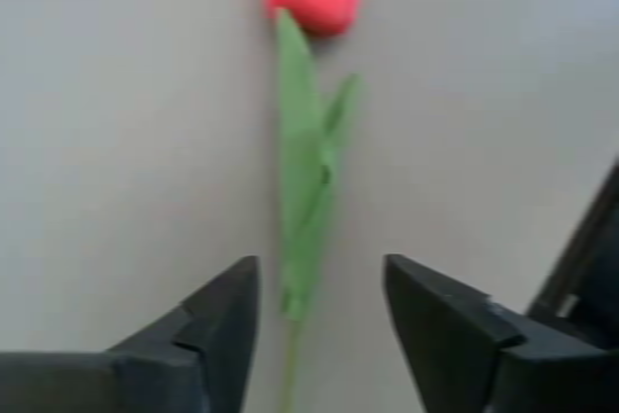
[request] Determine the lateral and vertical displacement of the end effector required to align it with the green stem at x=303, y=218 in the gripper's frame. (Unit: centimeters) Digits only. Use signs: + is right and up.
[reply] -0.3, 0.2
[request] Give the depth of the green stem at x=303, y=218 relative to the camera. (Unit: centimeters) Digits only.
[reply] 14.8
